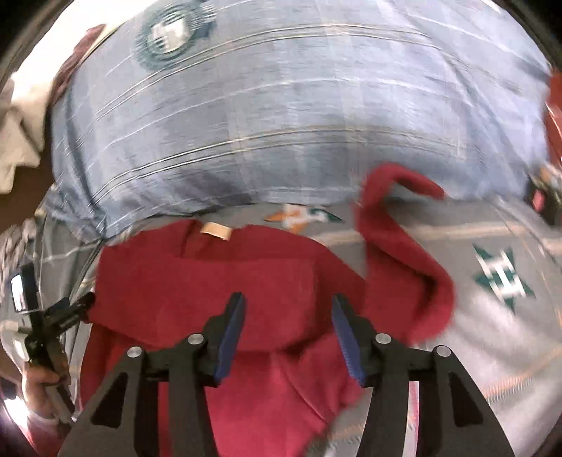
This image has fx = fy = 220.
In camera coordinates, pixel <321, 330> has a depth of 6 inches.
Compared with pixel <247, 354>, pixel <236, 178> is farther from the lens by 6 inches.
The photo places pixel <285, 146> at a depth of 11 inches.
